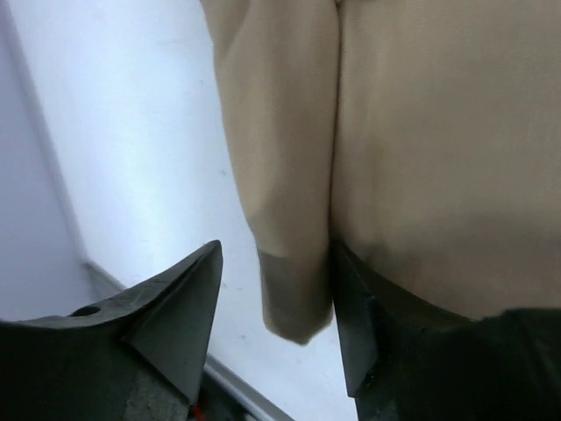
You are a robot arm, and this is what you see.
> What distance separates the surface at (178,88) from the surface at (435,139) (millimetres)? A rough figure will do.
150 mm
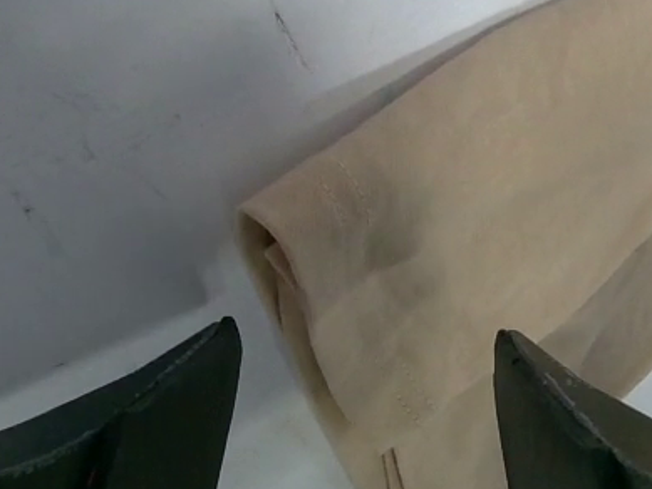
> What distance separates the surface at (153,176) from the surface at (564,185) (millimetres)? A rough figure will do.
122 mm
